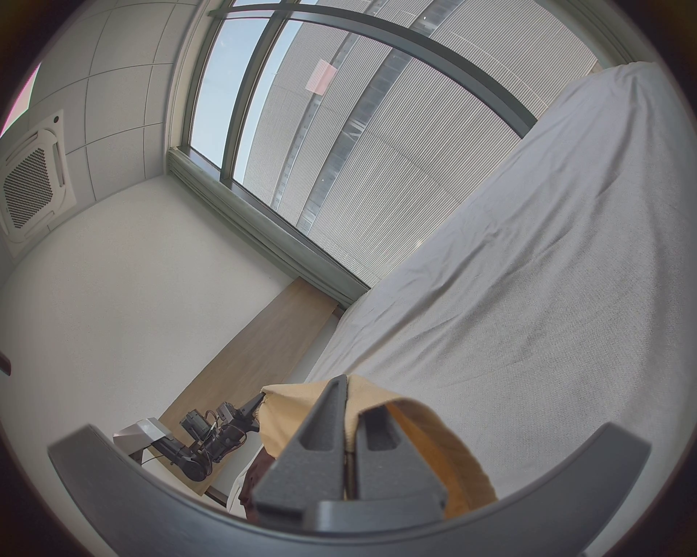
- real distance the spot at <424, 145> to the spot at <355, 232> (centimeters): 68.0
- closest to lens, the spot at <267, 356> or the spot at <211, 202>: spot at <267, 356>
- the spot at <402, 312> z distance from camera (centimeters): 56.6
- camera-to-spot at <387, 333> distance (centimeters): 53.4
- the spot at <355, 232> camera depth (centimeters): 124.9
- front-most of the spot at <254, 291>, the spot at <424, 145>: spot at <424, 145>
